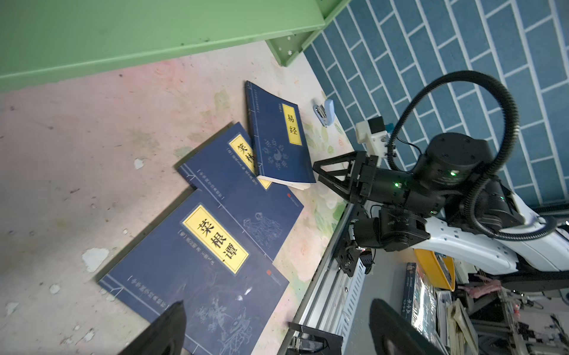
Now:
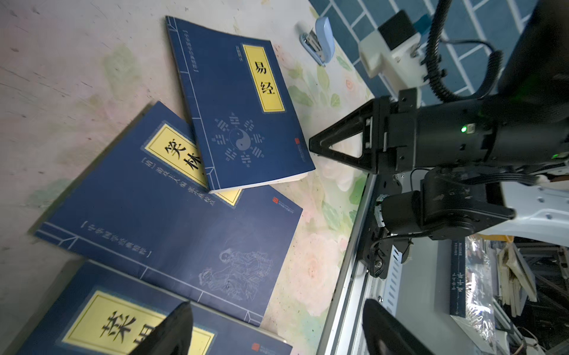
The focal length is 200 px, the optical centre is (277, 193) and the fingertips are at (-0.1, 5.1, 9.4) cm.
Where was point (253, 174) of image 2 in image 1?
[280, 174]
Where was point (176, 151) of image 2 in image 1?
[242, 149]
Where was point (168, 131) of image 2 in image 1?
[240, 138]
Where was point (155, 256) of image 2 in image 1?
[225, 200]
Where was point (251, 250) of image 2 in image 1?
[272, 219]
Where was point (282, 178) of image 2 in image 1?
[295, 182]
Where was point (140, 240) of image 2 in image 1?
[220, 189]
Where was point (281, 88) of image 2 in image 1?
[301, 132]
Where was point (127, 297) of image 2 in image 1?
[212, 213]
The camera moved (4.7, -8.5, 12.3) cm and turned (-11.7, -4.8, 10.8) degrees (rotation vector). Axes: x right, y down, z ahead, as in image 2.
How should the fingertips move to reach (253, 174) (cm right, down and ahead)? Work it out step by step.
In image 1: (280, 174)
Lens distortion: small
With the camera's turn undone = (280, 174) rotated by (11.7, 4.8, -10.8) degrees = (289, 130)
Shift in y = 130 − 174 = -44 px
Pixels from centre = 130 − 193 = -63 px
Depth = (focal length × move down − pixels from centre × move ahead) ÷ shift = (200 × (-8.5) − (-63) × 12.3) ÷ (-44) = (-1700 − (-774.9)) ÷ (-44) = -925.1 ÷ (-44) = 21.0 cm
Right of the camera = (x − centre x) × depth ÷ focal length = (253 − 277) × 21.0 ÷ 200 = -2.5 cm
Down from the camera = (y − centre y) × depth ÷ focal length = (174 − 193) × 21.0 ÷ 200 = -2.0 cm
From the fingertips = (right, down, depth) − fingertips = (-2.5, -2.0, 21.0) − (-0.1, 5.1, 9.4) = (-2.4, -7.1, 11.6) cm
Between the fingers? no
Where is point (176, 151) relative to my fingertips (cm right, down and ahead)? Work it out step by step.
In image 1: (242, 149)
Lens distortion: small
With the camera's turn undone = (242, 149) rotated by (11.7, 4.8, -10.8) degrees = (245, 111)
Shift in x = 245 − 176 = 69 px
Pixels from centre = 245 − 277 = -32 px
Depth = (focal length × move right − pixels from centre × move ahead) ÷ shift = (200 × 4.7 − (-32) × 12.3) ÷ 69 = (940 − (-393.6)) ÷ 69 = 1333.6 ÷ 69 = 19.3 cm
Right of the camera ≈ -9.7 cm
Down from the camera ≈ -3.8 cm
From the fingertips = (right, down, depth) − fingertips = (-9.7, -3.8, 19.3) − (-0.1, 5.1, 9.4) = (-9.6, -8.9, 9.9) cm
Between the fingers? no
